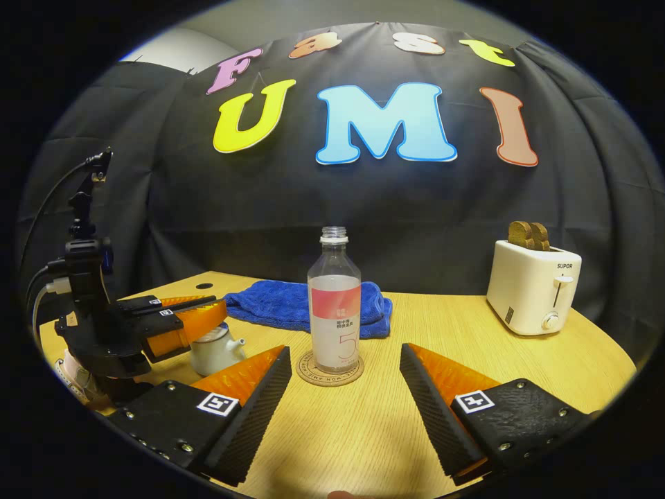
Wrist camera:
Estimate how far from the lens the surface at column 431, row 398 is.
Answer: I'd say 7.2 centimetres.
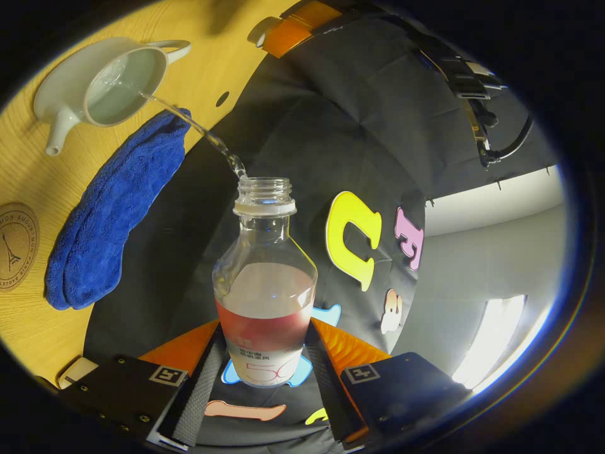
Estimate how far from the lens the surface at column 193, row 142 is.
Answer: I'd say 42.3 centimetres.
